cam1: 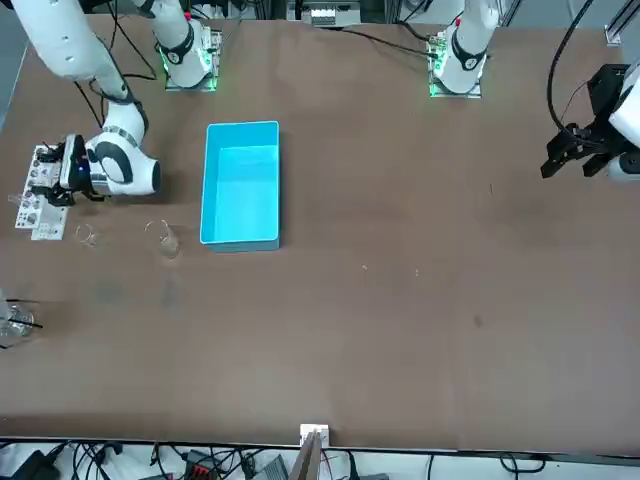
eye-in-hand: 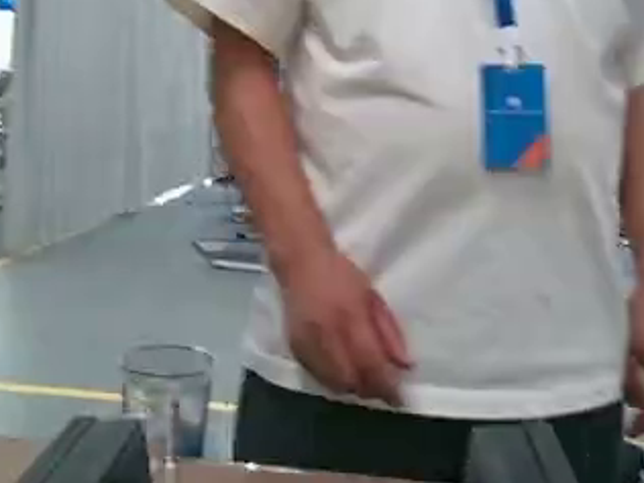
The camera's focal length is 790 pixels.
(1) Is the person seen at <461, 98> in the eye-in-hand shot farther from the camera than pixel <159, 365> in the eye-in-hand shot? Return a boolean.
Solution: False
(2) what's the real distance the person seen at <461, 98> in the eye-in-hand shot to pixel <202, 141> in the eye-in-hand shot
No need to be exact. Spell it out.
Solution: Seven hundred eighty-seven centimetres.
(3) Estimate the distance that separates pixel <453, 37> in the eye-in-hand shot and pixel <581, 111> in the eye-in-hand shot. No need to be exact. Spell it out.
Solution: Thirteen centimetres.
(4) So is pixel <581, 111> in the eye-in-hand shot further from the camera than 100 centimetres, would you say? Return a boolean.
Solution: False
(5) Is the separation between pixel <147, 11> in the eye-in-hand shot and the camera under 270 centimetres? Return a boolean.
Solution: False
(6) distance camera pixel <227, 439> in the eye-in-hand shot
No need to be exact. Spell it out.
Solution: Two hundred thirty-six centimetres.
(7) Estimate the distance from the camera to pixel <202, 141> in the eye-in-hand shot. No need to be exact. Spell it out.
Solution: Eight hundred thirty-one centimetres.
